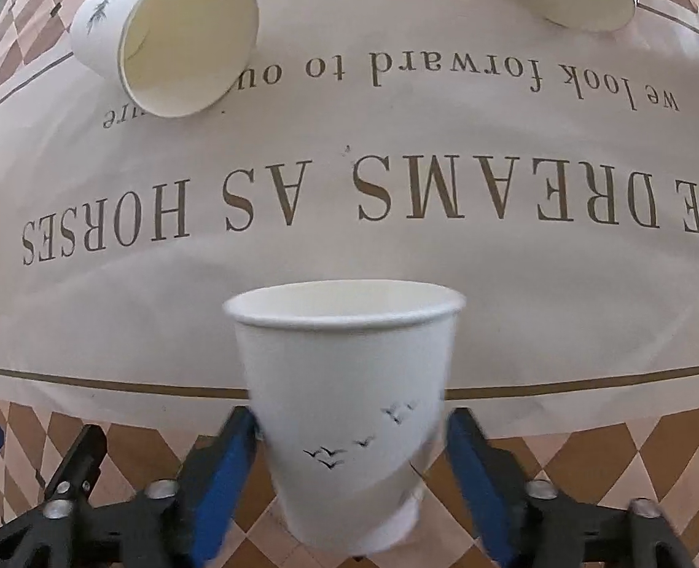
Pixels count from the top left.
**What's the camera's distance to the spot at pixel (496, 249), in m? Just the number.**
0.156

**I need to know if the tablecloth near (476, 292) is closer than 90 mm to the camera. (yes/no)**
no

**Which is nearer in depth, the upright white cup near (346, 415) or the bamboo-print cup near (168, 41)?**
upright white cup

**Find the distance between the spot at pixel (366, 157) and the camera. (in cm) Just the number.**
16.2

